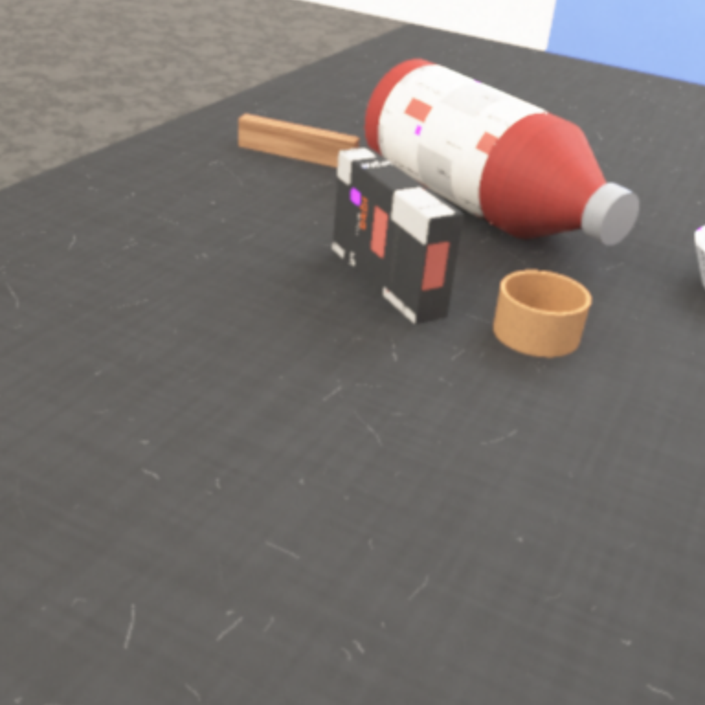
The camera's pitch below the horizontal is 32 deg.
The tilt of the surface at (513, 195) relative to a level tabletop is 89 deg.
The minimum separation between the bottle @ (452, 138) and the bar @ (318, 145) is 0.008 metres.
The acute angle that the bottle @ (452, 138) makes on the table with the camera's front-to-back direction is 39 deg.
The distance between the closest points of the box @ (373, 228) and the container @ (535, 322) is 0.023 metres.
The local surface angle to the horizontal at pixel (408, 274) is 90 deg.
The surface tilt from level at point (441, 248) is 90 deg.
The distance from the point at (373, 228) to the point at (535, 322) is 0.097 metres.
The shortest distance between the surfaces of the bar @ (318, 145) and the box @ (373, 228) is 0.112 metres.
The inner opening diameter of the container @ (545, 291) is 0.039 metres.
